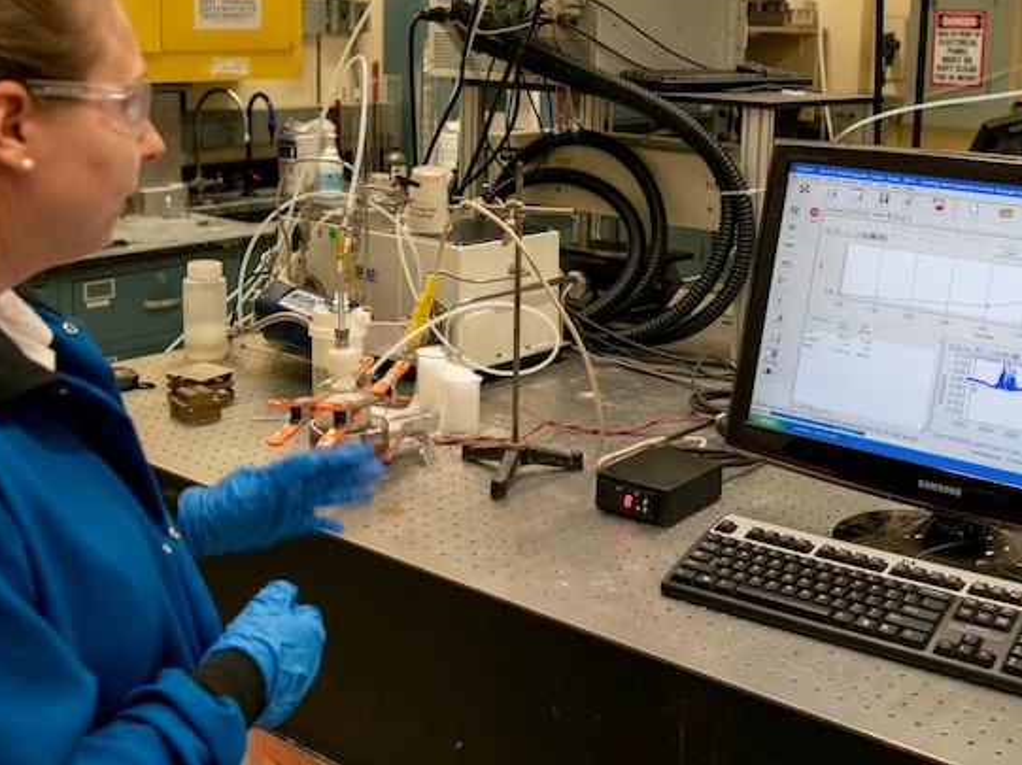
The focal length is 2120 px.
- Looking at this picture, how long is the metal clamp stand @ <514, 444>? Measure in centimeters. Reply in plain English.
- Approximately 36 cm.
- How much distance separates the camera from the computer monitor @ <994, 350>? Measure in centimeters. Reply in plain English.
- 201 cm.
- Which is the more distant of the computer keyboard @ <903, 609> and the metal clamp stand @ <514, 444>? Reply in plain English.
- The metal clamp stand is more distant.
